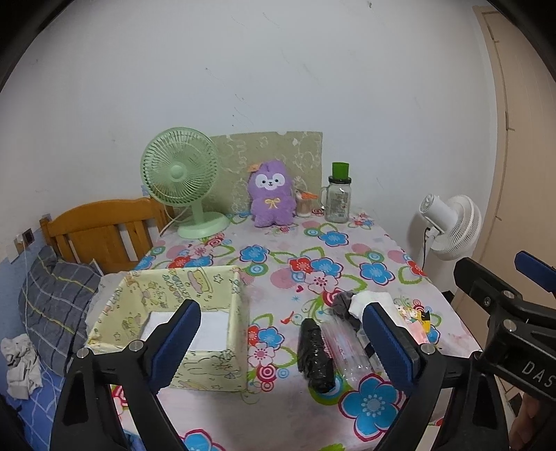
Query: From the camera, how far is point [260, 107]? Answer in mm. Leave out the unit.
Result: 600
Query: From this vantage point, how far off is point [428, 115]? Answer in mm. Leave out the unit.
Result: 608
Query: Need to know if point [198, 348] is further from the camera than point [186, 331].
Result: yes
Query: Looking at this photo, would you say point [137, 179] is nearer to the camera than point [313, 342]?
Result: no
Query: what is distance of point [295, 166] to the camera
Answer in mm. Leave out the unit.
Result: 709
